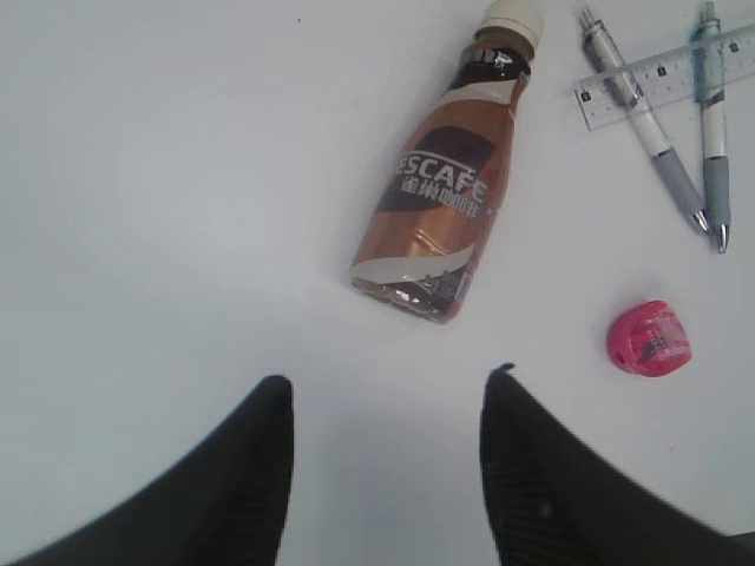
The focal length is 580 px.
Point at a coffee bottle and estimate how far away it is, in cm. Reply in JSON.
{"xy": [447, 212], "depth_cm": 26.4}
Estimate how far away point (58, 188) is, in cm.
29.4
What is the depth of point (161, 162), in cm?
30.2
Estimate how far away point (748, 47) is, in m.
0.350
